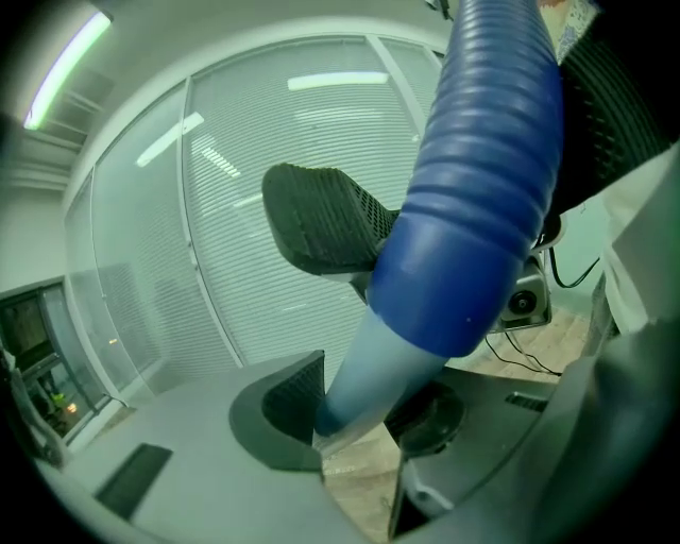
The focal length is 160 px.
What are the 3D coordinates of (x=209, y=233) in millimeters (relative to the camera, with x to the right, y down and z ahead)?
(-605, -174, 597)

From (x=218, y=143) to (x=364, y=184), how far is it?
738 millimetres

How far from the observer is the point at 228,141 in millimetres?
534

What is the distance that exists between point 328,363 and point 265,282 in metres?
0.53

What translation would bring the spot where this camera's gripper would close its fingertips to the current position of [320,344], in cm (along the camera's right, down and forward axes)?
(-12.1, 31.5, 64.7)

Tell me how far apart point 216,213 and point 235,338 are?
62.1 centimetres

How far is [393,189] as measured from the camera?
66.9cm

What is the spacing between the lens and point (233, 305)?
672mm

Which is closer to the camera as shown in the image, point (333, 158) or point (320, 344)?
point (333, 158)

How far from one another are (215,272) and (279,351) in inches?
19.70

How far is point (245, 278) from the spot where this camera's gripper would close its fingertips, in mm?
708

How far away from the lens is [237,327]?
2.276 ft

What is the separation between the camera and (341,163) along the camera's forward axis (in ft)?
2.05

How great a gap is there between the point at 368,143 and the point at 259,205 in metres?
0.56

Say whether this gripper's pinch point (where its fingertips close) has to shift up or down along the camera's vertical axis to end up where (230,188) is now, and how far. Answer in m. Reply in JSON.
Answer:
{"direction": "up", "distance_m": 0.421}

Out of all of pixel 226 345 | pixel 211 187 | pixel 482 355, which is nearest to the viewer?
pixel 211 187

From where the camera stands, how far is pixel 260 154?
572 mm

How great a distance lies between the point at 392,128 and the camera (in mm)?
614

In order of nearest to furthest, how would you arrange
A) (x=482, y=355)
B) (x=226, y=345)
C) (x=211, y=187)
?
1. (x=211, y=187)
2. (x=226, y=345)
3. (x=482, y=355)

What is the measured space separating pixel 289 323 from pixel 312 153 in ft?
2.57

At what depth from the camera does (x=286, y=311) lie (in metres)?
0.71

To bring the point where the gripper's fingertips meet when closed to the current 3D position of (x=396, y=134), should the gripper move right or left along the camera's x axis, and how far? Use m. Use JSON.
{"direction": "right", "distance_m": 0.256}

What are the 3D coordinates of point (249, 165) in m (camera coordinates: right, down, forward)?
(-0.415, -0.471, 0.574)

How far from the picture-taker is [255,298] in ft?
2.24

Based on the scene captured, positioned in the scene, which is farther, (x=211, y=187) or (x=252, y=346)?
(x=252, y=346)

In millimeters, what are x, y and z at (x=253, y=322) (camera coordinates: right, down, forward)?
(-434, 249, 700)

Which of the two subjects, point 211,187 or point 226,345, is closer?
point 211,187
